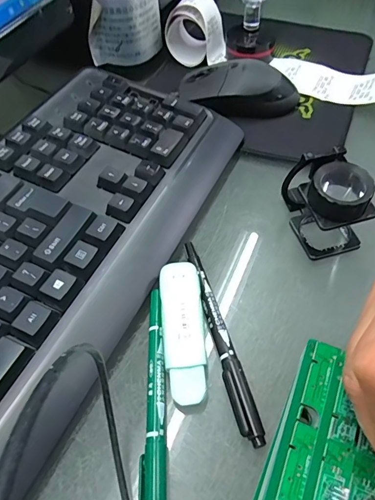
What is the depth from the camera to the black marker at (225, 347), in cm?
23.4
